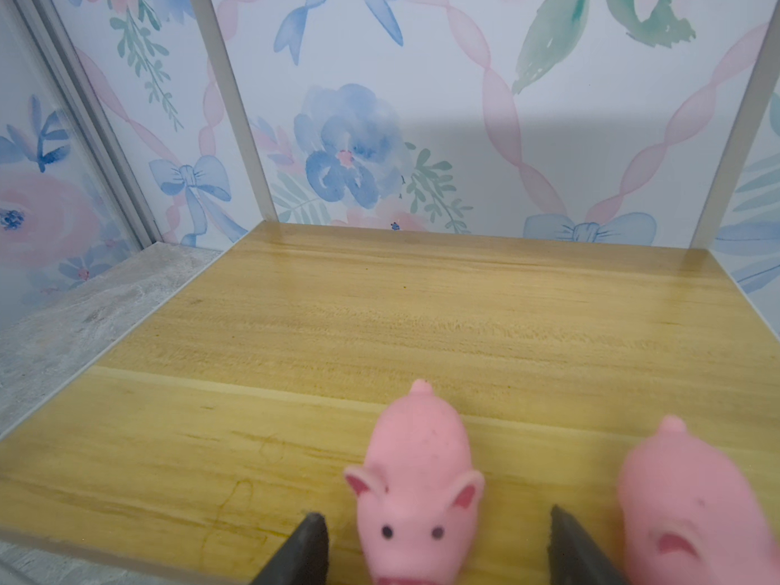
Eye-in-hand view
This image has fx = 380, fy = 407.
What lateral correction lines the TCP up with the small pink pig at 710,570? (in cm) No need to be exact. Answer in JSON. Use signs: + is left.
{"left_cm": -6}
